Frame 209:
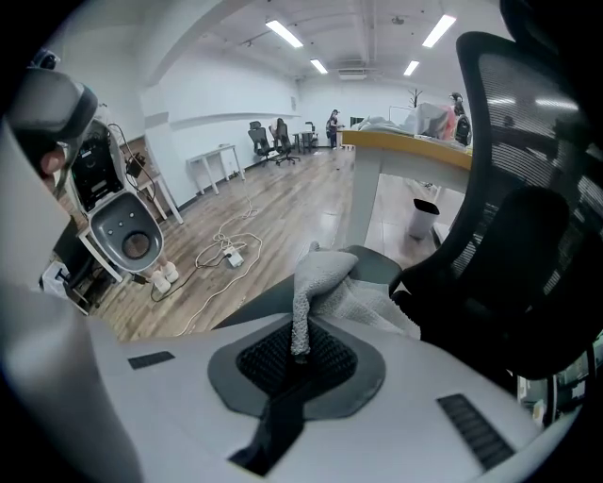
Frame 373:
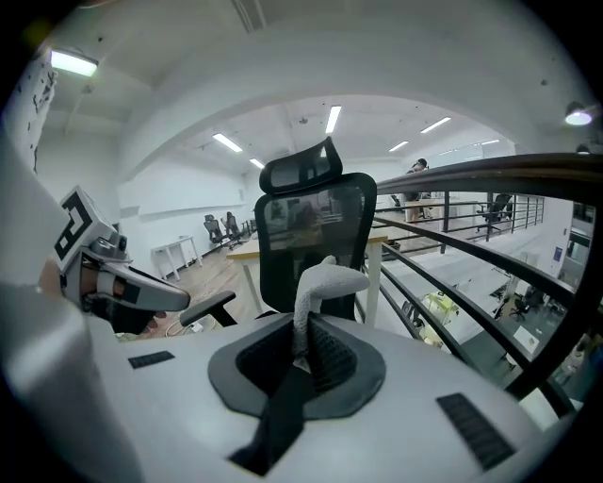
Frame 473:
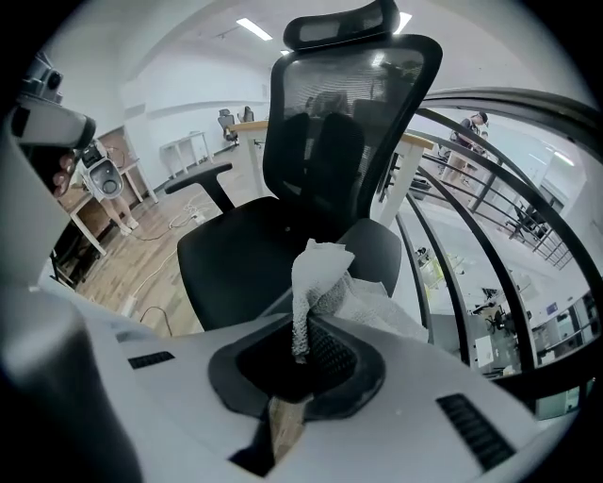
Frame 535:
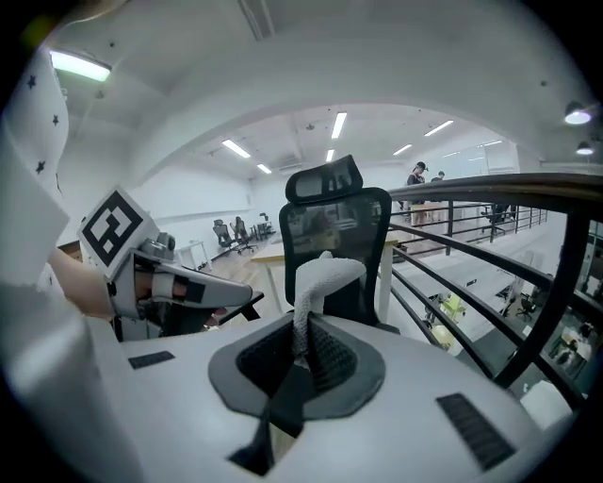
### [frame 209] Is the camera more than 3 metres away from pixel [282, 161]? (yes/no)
yes

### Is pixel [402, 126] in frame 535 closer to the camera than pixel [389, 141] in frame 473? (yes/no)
no

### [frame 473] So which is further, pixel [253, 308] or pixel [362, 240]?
pixel [253, 308]

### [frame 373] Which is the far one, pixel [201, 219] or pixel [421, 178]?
pixel [201, 219]

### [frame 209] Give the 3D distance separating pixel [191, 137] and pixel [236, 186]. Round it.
around 1.3 metres

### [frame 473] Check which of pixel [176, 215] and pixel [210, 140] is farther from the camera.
pixel [210, 140]

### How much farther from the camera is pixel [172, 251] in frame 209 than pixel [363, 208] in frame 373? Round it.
0.8 metres

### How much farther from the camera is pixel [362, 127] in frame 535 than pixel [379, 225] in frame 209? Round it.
2.0 metres

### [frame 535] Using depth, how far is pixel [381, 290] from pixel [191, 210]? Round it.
around 4.3 metres

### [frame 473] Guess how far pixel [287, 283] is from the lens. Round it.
around 0.3 metres

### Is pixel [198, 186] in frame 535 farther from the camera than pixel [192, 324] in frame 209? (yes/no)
yes

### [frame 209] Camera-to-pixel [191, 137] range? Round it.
around 1.8 metres

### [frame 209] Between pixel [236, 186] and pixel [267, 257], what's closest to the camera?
pixel [267, 257]

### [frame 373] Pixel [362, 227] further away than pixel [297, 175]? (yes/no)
no

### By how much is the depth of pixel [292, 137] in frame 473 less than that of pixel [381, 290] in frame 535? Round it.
0.4 metres

